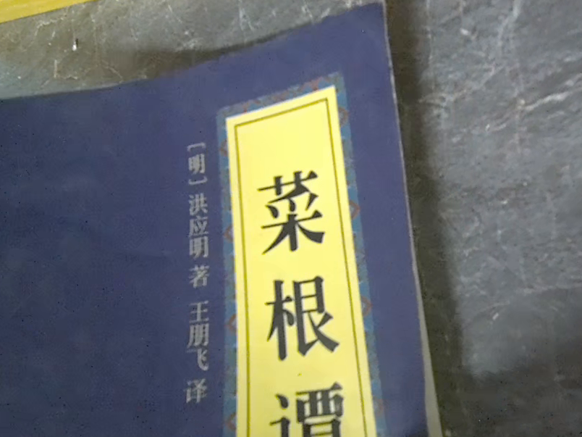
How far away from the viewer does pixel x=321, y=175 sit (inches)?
Depth: 4.5 in.
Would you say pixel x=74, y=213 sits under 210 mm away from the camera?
yes
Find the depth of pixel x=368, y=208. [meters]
I'd say 0.105 m.
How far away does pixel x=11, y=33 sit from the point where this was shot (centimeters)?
24.2 cm, roughly.
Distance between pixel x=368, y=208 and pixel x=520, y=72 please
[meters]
Roughly 0.041 m.
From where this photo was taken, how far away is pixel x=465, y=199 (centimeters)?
9.7 cm or so.
